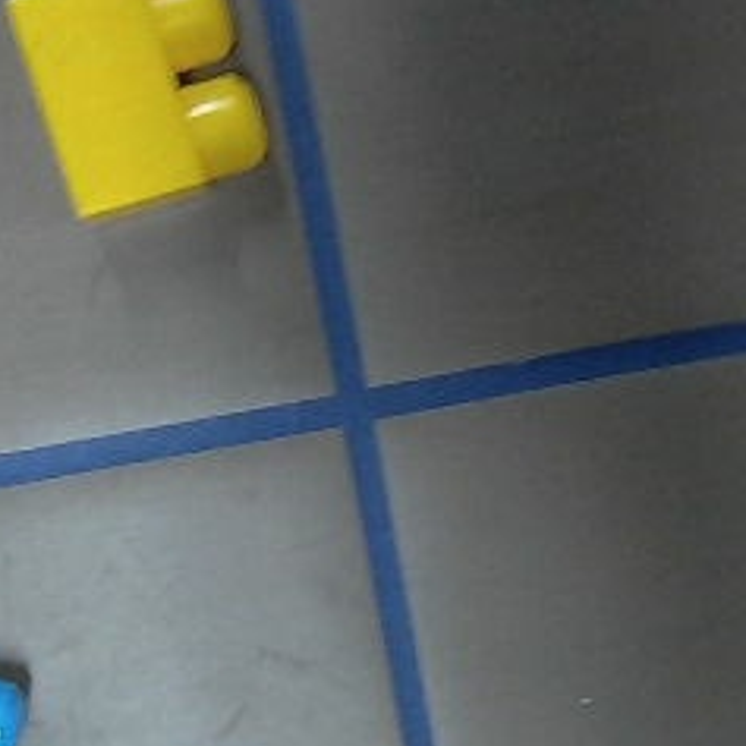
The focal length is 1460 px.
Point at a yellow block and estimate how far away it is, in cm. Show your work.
Location: (111, 39)
Edges: (41, 111), (228, 53)
Size in pixels = sqrt((228 - 41)**2 + (111 - 53)**2) = 196 px
Physical size ~ 5.7 cm
Distance from the camera = focal length * physical size / size in pixels = 1460 * 5.7 / 196 = 42.5 cm
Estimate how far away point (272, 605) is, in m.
0.46
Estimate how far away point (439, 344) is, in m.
0.45
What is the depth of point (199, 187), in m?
0.41
